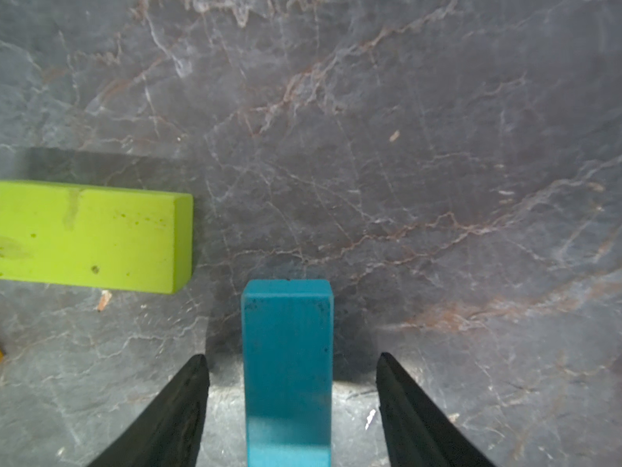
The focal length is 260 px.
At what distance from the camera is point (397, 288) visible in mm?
102

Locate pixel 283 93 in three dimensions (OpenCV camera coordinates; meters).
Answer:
(-0.010, -0.045, 0.089)

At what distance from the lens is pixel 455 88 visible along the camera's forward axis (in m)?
0.092

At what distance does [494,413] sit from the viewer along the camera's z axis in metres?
0.111

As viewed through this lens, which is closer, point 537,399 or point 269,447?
point 269,447

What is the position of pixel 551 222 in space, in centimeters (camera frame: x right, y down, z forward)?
(8.7, -0.4, 10.1)

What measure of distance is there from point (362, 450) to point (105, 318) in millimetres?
114

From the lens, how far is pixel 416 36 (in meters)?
0.089

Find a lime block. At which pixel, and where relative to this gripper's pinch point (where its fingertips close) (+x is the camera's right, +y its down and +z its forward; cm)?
(83, 234), offset (-6.6, -4.8, -1.8)

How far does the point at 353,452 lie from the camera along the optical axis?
0.111m

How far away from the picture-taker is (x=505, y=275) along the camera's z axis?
4.07 inches

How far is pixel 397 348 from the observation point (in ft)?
0.345

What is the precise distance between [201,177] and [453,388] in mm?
123

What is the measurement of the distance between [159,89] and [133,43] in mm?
16

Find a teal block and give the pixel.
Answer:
(285,364)

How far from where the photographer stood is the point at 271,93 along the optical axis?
0.089 metres

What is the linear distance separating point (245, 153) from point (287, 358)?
2.54 inches
